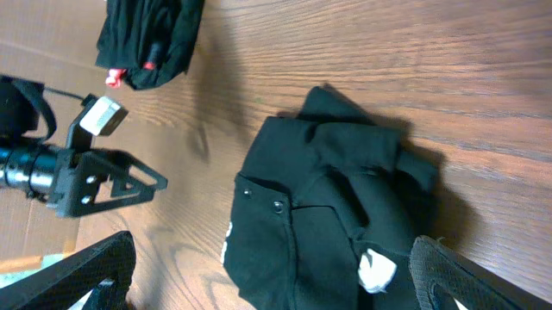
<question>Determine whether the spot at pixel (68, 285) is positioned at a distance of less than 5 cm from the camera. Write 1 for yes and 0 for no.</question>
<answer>0</answer>
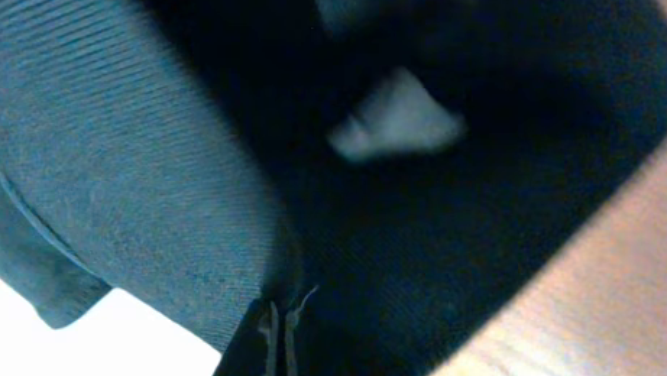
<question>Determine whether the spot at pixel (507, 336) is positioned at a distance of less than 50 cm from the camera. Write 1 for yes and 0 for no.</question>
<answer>1</answer>
